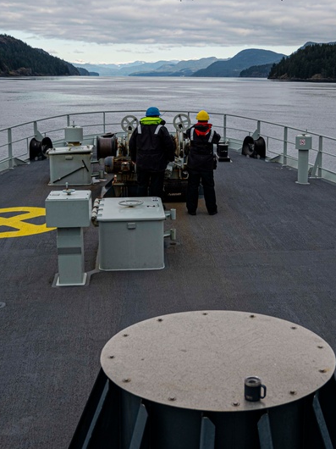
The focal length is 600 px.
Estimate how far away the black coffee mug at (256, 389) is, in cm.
263.1
